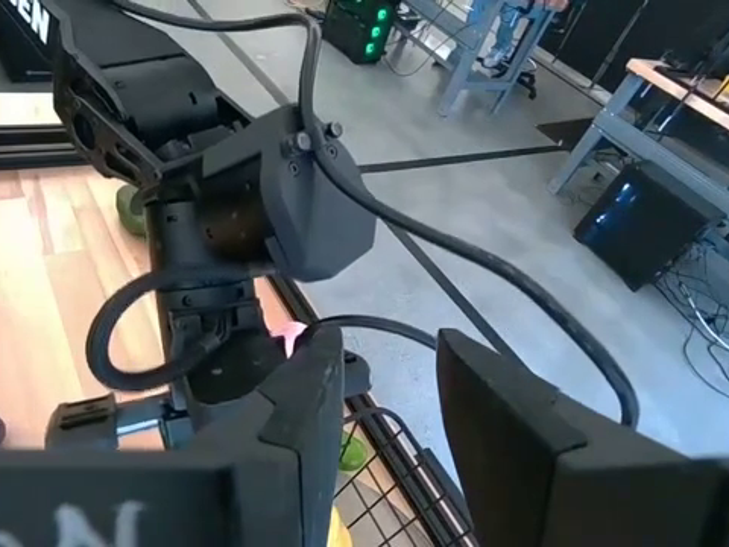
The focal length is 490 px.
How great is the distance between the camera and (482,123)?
3.562 meters

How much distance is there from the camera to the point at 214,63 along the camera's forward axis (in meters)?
2.877

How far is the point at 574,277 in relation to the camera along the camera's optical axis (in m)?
2.515

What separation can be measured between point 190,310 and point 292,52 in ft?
11.590

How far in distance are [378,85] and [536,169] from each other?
1.215m

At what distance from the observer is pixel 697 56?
2618 mm

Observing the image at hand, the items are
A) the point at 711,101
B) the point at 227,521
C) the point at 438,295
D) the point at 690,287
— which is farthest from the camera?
the point at 690,287

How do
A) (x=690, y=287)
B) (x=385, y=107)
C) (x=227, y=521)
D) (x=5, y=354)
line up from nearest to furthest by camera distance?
(x=227, y=521) → (x=5, y=354) → (x=690, y=287) → (x=385, y=107)

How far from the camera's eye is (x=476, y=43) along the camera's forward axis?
3.295 meters

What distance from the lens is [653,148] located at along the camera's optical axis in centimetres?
272.2

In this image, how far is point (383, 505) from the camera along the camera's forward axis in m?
0.476

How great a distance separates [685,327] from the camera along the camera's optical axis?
2.536 meters

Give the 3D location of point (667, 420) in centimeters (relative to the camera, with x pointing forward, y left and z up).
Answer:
(199.1, -118.2, -57.3)

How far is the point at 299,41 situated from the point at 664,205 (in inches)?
102.49

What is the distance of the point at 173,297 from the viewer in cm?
24.2

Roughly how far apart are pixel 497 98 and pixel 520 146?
682mm

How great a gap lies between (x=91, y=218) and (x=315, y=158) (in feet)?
1.700

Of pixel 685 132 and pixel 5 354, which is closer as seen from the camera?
pixel 5 354

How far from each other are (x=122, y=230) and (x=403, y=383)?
117.2 centimetres

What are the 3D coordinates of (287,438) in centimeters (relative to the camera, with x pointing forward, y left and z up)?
(6.2, 1.0, -2.1)

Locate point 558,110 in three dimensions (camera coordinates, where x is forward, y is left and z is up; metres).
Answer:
(4.215, -1.611, 1.365)

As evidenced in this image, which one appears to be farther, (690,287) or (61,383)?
(690,287)

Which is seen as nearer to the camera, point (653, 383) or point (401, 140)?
point (653, 383)
